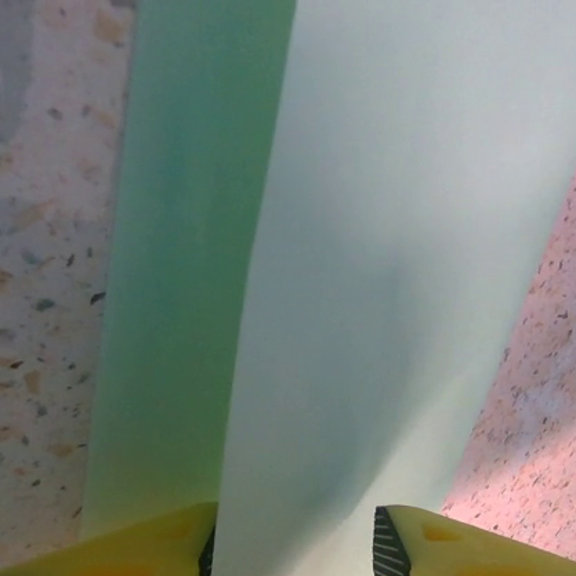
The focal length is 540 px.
### To get my fingers lined up with the pale mint-green paper sheet seen at <434, 120>, which way and how far do I move sideways?
Right: 2.0cm.

### Along the approach axis only, how far from the fingertips to the pale mint-green paper sheet seen at <434, 120>?
2.5cm.

